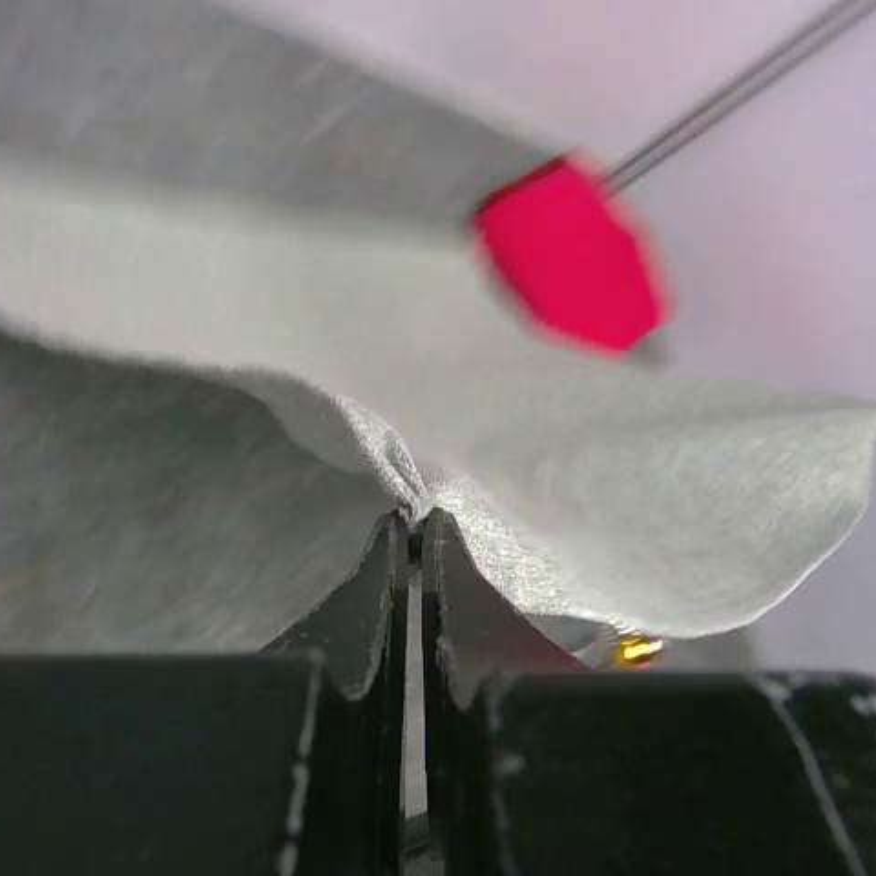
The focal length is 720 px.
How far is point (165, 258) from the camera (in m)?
0.51
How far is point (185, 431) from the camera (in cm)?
47.2
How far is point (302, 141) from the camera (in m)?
0.63
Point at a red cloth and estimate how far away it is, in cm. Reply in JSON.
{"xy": [559, 247], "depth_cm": 78.2}
